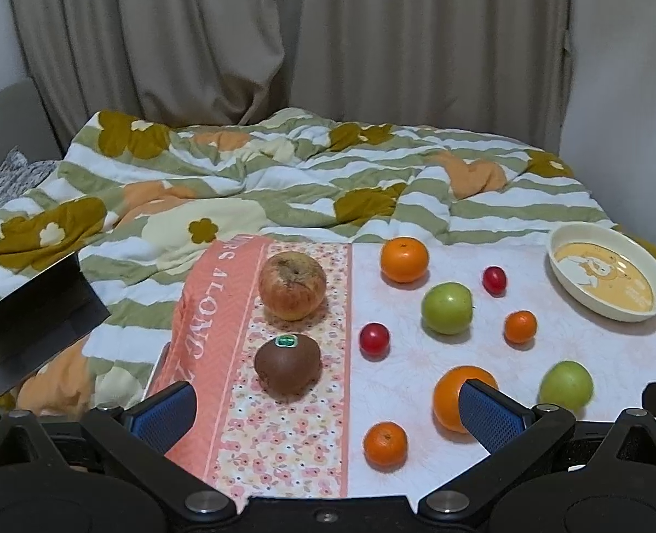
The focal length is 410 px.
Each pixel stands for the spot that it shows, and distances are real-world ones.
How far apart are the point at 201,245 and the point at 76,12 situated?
1.195 m

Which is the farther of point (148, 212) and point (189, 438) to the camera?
point (148, 212)

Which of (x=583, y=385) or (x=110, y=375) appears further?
(x=110, y=375)

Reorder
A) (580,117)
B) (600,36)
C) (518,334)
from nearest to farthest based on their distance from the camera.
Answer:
(518,334) → (600,36) → (580,117)

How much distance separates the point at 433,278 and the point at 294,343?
20.8 centimetres

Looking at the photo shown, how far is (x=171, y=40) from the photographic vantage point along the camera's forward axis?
122.7cm

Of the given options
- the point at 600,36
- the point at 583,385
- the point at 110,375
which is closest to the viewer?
the point at 583,385

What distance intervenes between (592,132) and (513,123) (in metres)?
0.416

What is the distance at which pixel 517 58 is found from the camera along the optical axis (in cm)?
134.0

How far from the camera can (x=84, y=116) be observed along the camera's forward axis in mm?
1410

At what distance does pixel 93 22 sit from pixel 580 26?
70.91 inches

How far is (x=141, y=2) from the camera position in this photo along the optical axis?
1.124 m

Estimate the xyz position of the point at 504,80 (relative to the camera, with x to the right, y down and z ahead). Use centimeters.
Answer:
(70.4, -76.2, 142.2)

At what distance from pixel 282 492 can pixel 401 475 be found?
0.095 meters

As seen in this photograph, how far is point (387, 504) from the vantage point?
60 mm

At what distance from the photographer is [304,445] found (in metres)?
0.317

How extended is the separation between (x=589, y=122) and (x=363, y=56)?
33.96 inches

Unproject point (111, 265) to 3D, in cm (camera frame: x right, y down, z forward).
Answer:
(-47.6, -0.9, 81.7)

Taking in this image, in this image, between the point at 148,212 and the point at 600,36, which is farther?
the point at 600,36

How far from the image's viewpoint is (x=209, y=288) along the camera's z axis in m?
0.460

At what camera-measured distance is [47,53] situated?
3.910 ft

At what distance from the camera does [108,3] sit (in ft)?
3.692

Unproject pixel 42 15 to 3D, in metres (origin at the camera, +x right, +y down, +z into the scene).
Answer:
(-1.123, -1.024, 1.097)
